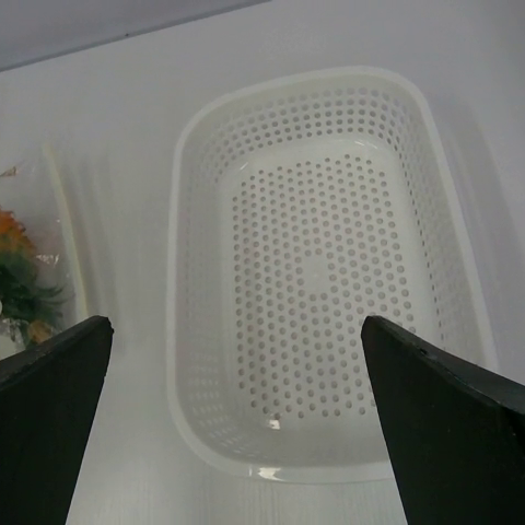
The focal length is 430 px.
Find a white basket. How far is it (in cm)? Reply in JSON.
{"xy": [317, 218], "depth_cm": 44.7}
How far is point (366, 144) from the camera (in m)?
0.461
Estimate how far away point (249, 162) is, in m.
0.490
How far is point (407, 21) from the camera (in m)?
0.520
